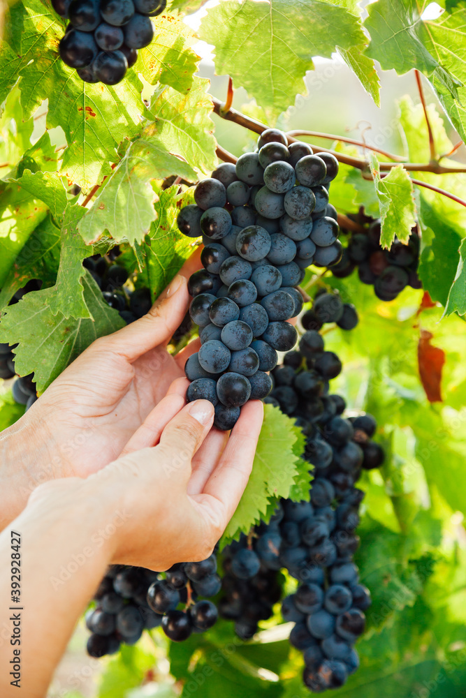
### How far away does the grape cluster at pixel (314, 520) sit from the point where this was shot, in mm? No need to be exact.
542 mm

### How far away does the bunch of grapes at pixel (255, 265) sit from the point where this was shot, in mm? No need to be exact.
425 mm

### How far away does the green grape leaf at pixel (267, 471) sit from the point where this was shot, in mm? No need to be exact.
474 mm

